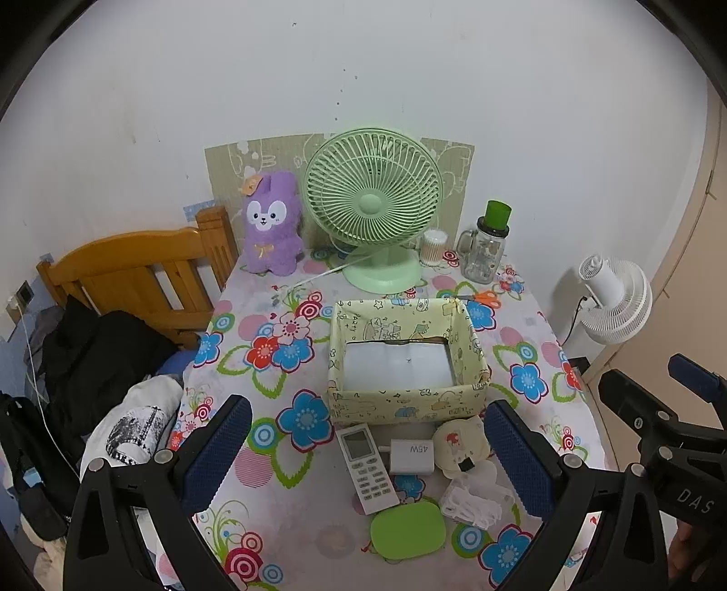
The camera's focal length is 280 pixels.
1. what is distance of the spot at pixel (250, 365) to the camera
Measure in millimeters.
The depth is 438 millimeters.
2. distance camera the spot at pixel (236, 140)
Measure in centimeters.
The spot at pixel (236, 140) sits about 46.3 centimeters away.
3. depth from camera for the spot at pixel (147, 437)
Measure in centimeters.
Depth: 42.1 centimeters.
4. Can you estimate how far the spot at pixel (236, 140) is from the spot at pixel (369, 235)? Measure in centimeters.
Close to 37.6 centimeters.
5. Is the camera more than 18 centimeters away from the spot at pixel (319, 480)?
Yes
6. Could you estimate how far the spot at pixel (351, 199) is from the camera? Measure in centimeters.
Its depth is about 38.7 centimeters.
